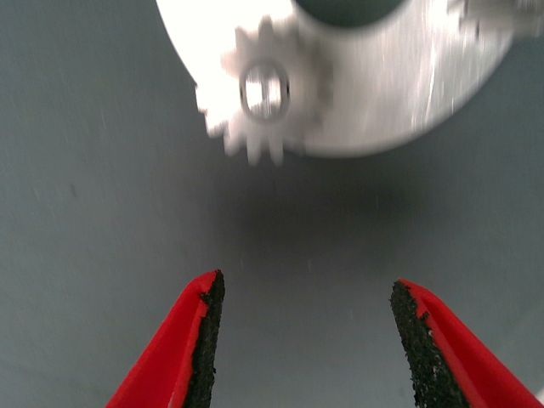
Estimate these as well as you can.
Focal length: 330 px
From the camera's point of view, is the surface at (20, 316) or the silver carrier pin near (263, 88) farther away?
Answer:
The surface at (20, 316).
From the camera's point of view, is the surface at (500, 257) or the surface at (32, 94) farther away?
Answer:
The surface at (500, 257).
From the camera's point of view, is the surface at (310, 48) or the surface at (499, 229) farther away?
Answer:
The surface at (499, 229).
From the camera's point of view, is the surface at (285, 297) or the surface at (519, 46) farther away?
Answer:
The surface at (285, 297).
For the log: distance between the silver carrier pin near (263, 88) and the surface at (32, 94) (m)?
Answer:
~0.087 m.
